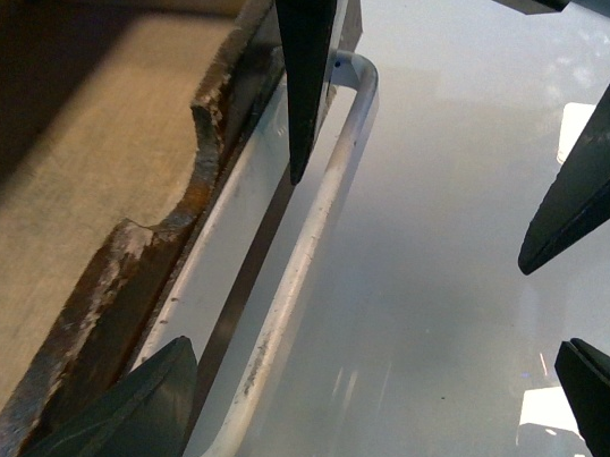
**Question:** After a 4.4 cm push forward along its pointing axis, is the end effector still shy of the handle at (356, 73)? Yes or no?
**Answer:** yes

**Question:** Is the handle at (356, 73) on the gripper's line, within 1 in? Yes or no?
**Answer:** no

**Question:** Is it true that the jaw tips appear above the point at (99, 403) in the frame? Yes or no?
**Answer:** yes

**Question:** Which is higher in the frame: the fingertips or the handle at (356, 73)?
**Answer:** the handle at (356, 73)

